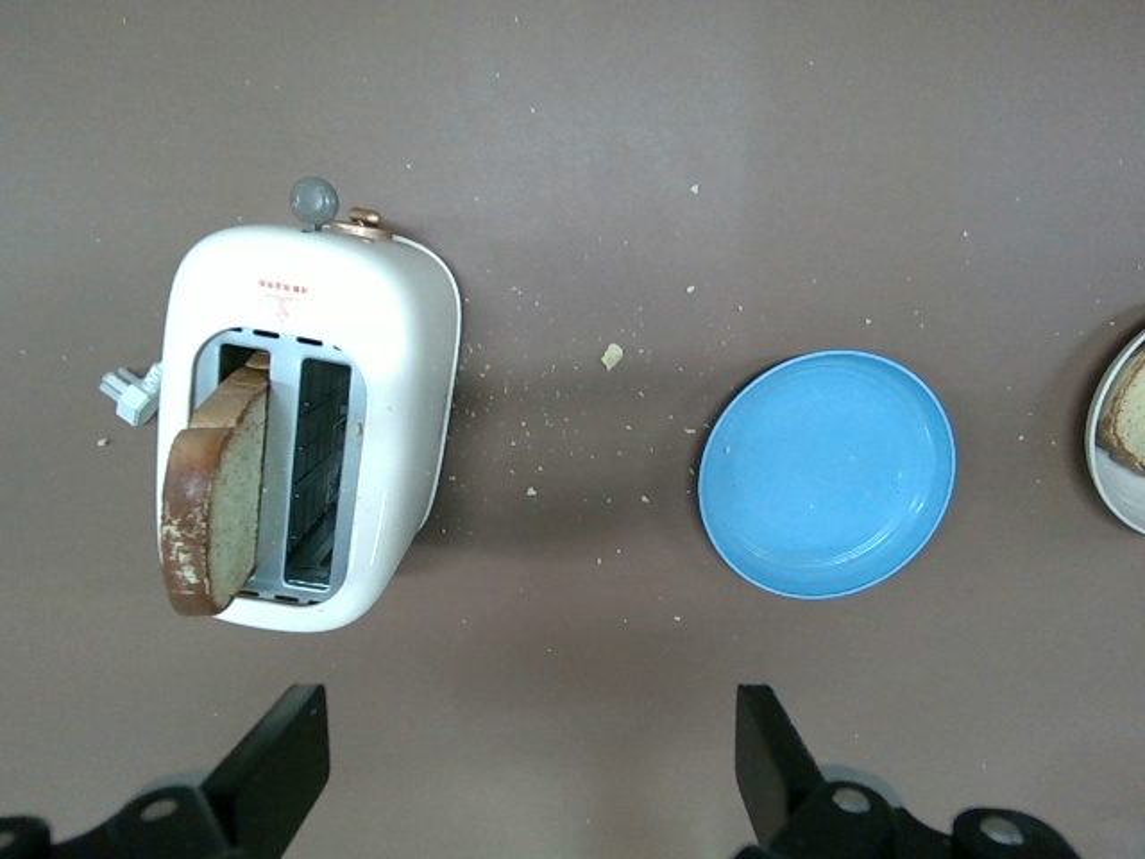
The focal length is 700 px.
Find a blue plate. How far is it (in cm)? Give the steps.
Pixel: (827, 471)
Edges: (733, 568), (920, 381)
Apparent span = sqrt((920 - 733)**2 + (568 - 381)**2) = 264 px
True span ~ 19.9 cm
Distance from the camera = focal length * true span / apparent span = 700 * 19.9 / 264 = 52.8 cm
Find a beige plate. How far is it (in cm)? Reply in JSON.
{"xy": [1101, 441], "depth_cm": 53.6}
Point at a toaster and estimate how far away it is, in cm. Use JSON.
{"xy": [385, 448], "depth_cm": 36.4}
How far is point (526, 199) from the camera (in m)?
0.49
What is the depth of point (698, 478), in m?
0.55
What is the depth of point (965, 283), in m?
0.51
